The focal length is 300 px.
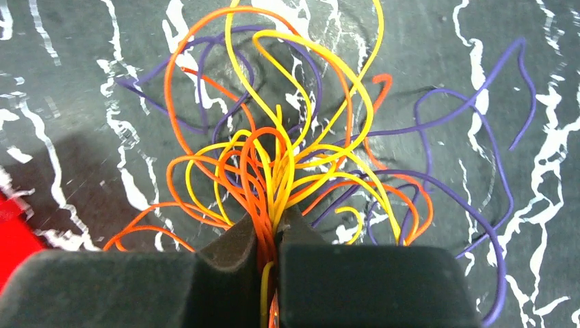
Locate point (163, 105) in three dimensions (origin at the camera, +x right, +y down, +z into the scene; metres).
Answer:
(-0.067, -0.032, 0.156)

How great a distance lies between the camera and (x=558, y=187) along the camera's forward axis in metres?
0.173

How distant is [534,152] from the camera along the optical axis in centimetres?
16.6

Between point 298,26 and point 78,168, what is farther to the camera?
point 78,168

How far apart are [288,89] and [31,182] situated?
156 mm

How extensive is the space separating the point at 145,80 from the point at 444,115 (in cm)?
15.9

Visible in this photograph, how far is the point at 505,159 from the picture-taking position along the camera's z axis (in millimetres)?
168

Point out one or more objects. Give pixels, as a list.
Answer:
- cables (273, 157)

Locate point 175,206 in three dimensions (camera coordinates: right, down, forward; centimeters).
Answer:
(-6.8, 2.3, 17.4)

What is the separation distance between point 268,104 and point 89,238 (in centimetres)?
13.7

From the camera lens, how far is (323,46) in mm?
148

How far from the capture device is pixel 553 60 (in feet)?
0.496

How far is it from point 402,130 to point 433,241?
0.076 meters

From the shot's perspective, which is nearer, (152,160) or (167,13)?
(167,13)

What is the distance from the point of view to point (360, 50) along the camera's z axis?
0.488 ft

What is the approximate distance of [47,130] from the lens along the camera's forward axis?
159mm

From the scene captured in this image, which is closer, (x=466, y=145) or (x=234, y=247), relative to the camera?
(x=234, y=247)

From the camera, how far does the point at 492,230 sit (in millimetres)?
181
